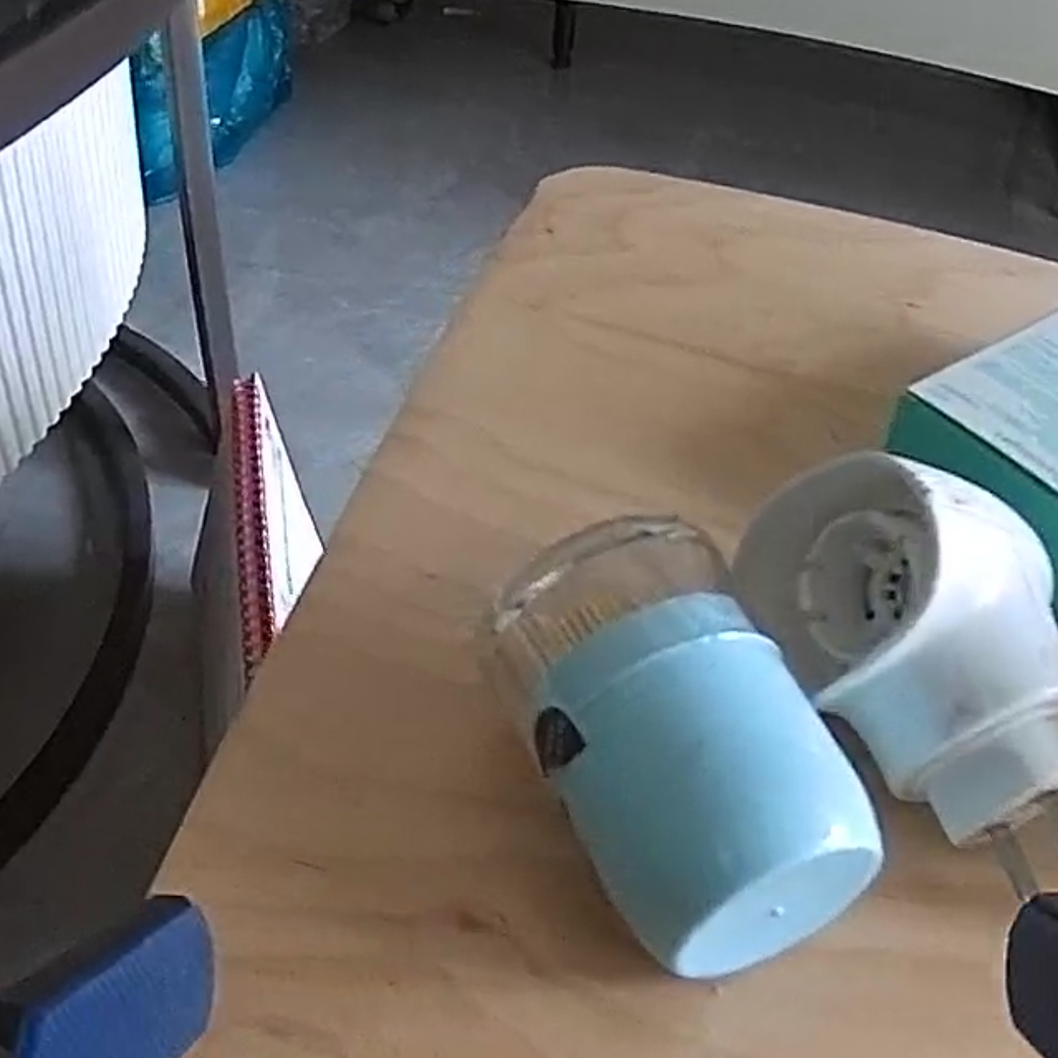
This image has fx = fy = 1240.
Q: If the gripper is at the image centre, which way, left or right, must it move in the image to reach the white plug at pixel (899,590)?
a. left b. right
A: b
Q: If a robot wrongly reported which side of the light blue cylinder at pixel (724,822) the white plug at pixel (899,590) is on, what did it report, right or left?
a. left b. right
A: a
